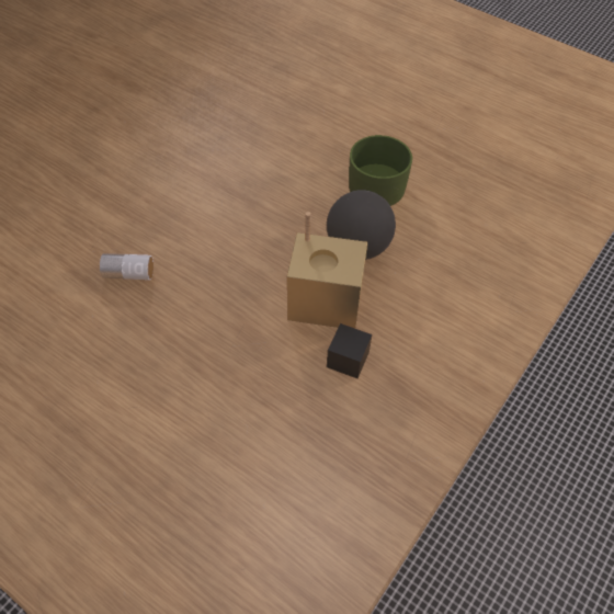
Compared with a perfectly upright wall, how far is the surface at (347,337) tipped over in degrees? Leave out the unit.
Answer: 90
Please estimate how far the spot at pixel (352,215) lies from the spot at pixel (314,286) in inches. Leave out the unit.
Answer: 3.7
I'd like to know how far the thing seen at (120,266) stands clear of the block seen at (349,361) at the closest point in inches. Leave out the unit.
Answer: 8.2
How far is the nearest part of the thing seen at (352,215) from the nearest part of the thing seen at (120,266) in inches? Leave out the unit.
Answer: 7.3
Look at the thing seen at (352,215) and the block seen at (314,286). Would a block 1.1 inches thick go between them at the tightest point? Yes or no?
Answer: No.
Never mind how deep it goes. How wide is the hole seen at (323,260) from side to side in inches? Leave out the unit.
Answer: 1.1
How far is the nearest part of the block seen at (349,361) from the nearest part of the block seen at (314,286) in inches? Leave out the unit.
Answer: 0.6
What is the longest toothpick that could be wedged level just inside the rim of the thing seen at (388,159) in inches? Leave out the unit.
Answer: 2.6
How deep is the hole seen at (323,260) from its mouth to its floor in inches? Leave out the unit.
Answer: 0.3
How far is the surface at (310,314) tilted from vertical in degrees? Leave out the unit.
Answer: 0
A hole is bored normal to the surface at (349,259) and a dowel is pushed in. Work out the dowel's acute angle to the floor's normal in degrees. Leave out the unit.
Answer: 0
